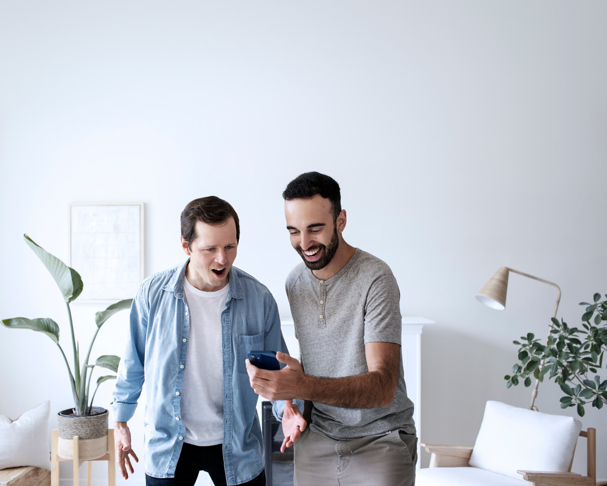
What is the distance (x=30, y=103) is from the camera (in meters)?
3.30

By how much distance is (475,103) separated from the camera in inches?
128

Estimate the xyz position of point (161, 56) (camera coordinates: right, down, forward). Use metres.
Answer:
(-0.93, -1.23, 3.29)

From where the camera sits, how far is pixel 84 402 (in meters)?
2.71

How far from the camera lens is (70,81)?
3.30 meters

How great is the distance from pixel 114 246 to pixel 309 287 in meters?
2.07

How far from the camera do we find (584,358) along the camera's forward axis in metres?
2.71

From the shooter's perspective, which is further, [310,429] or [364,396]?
[310,429]

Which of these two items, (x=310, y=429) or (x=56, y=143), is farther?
(x=56, y=143)

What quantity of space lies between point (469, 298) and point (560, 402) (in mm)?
819

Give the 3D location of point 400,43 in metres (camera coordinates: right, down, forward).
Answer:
(0.63, -1.30, 3.27)

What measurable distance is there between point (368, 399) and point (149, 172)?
8.00 feet

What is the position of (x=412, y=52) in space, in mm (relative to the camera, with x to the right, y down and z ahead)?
(713, -1246, 3266)

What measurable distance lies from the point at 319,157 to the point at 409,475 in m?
2.17

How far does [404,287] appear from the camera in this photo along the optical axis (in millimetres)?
3242

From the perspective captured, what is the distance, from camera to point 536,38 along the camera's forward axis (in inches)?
129

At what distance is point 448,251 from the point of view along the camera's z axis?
3.24 m

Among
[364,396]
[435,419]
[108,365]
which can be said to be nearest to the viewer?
[364,396]

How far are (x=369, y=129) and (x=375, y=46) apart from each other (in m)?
0.55

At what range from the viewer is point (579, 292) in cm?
327

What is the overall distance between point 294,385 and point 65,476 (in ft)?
8.94

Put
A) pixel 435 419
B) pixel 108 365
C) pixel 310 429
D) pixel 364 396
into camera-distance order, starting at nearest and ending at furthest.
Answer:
pixel 364 396, pixel 310 429, pixel 108 365, pixel 435 419

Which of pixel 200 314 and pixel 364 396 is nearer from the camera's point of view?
pixel 364 396
